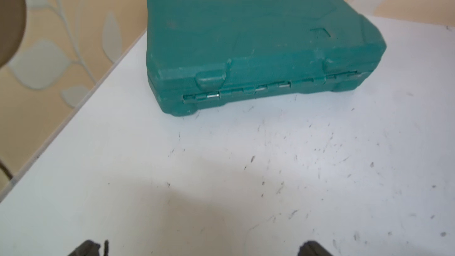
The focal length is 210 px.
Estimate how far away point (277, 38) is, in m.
0.211
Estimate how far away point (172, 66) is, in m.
0.194
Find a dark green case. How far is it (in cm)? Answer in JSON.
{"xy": [275, 38], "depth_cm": 21.1}
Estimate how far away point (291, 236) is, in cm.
16.1
